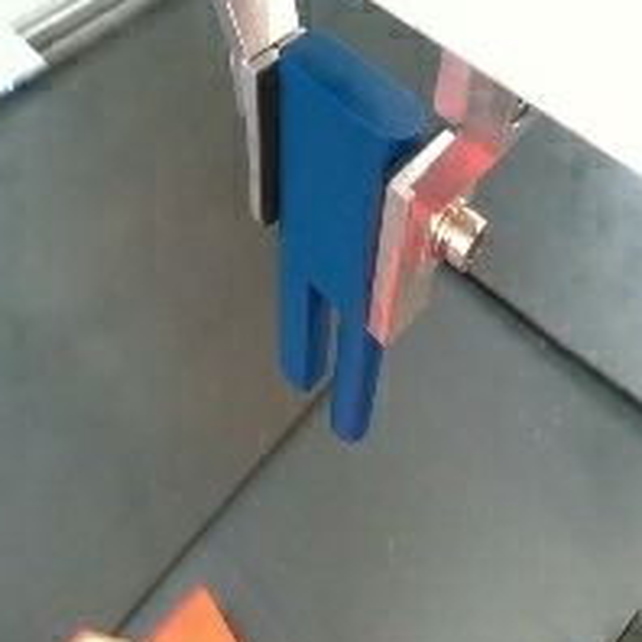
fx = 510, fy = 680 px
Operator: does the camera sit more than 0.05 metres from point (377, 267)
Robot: yes
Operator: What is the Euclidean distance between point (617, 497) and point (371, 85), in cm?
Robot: 30.1 centimetres
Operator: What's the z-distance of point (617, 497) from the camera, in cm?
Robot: 33.0 centimetres
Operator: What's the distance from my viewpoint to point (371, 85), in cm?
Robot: 12.6 centimetres
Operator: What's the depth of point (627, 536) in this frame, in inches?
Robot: 12.5 inches
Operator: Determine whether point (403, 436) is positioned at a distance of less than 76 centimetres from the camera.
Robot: yes
